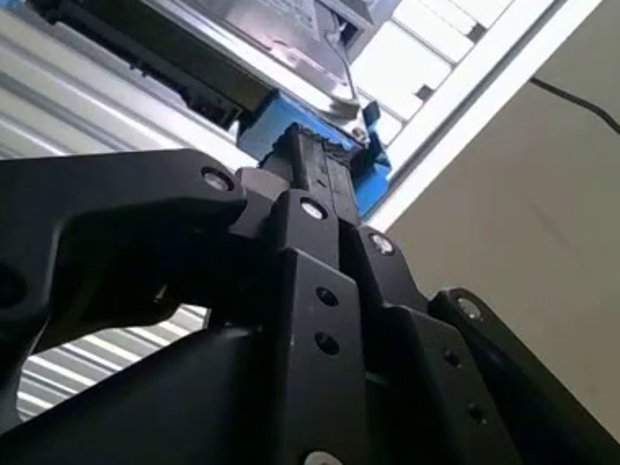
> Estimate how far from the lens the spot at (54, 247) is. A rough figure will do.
8 centimeters
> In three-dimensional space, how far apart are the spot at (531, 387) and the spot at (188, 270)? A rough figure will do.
6 centimeters
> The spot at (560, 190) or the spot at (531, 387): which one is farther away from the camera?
the spot at (560, 190)
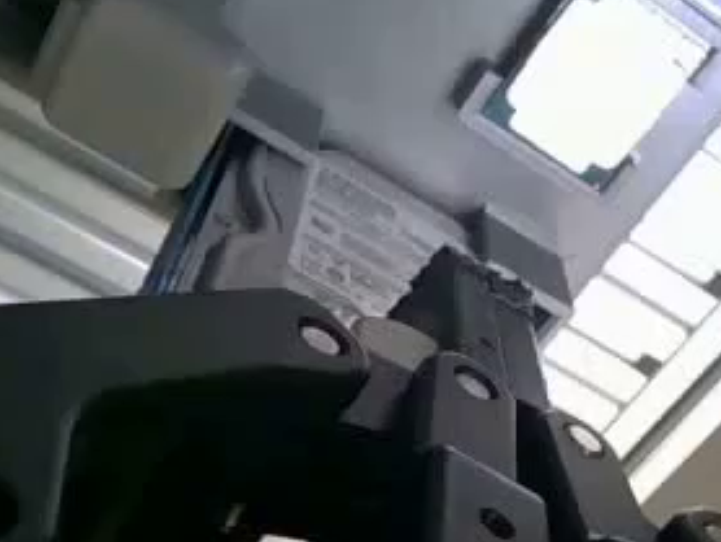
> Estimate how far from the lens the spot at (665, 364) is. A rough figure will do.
37 centimeters
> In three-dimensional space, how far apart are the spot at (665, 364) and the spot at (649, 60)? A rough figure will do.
12 centimeters
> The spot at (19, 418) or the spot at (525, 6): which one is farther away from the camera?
the spot at (525, 6)
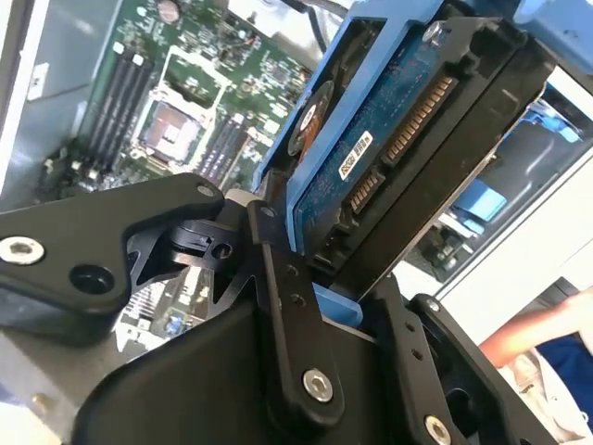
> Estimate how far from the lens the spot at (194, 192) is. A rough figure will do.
10 centimeters
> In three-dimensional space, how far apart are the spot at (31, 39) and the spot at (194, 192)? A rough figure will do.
24 centimeters
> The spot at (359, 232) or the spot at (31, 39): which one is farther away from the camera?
the spot at (31, 39)
